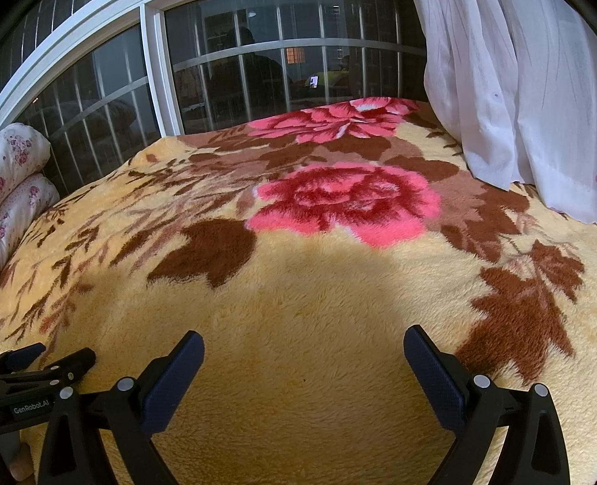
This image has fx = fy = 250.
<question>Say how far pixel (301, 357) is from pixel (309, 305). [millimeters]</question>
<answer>Roughly 39 millimetres</answer>
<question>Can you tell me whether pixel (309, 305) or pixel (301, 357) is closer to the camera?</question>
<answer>Pixel (301, 357)</answer>
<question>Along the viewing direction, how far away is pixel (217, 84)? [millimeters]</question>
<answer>Roughly 546 millimetres</answer>
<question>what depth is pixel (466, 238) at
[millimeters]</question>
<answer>Roughly 190 millimetres</answer>
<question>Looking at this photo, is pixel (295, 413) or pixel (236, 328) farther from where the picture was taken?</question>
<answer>Pixel (236, 328)</answer>
